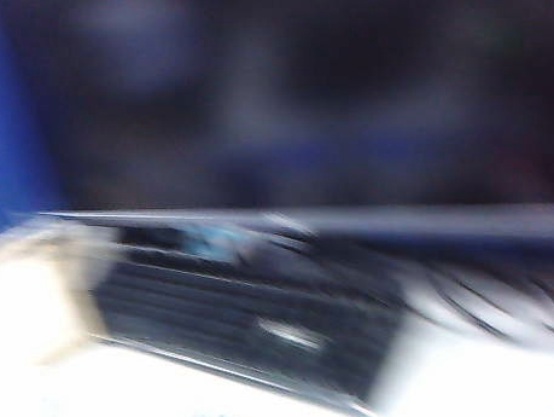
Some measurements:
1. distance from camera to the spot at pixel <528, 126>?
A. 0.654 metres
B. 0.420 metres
B
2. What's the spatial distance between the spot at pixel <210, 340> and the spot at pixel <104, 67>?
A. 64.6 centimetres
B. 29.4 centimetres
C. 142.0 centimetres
B
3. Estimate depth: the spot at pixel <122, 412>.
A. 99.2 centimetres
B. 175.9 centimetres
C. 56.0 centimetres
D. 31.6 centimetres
C
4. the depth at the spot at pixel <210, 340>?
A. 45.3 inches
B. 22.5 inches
B
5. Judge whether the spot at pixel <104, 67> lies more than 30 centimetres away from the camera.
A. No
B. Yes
B
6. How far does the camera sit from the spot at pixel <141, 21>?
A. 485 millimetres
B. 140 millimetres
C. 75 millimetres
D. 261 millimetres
A
